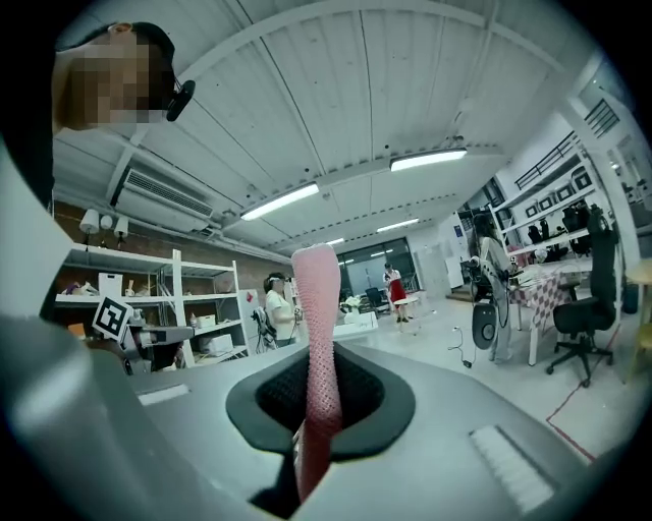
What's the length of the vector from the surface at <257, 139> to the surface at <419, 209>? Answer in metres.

3.93 m

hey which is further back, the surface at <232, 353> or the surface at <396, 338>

the surface at <396, 338>

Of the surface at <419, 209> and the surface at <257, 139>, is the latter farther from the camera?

no

